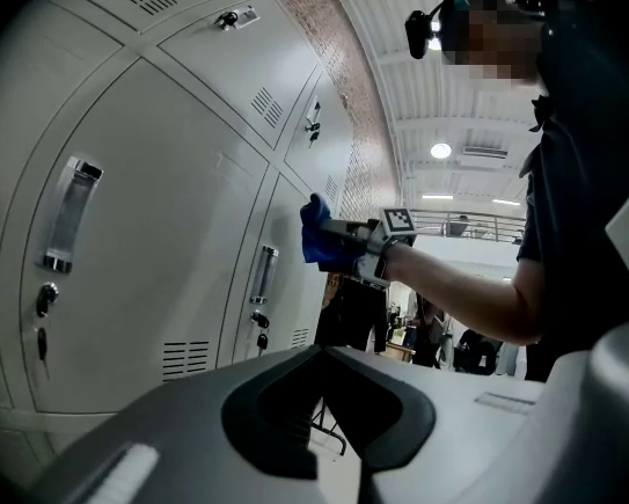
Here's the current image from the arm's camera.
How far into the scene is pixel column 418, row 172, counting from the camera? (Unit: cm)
Roughly 490 centimetres.
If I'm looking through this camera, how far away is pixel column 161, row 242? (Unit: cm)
That's 17 centimetres.
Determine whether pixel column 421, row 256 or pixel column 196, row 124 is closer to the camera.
I'd say pixel column 196, row 124.
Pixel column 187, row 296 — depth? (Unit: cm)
Maybe 20 centimetres.
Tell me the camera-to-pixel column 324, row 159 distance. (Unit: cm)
Its depth is about 48 centimetres.
